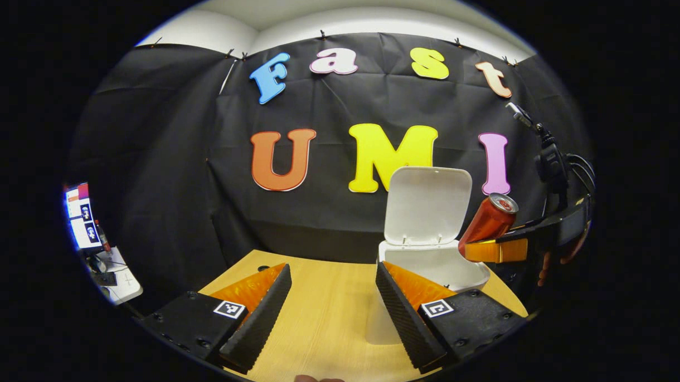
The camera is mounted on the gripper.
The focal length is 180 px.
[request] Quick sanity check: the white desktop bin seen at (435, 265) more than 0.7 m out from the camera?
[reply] No
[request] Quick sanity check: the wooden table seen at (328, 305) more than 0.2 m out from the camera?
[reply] Yes
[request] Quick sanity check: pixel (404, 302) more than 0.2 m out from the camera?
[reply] No
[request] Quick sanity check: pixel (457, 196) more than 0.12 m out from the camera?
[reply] Yes
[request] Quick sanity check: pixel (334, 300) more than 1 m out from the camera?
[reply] No
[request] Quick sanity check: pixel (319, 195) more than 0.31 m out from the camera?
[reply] Yes
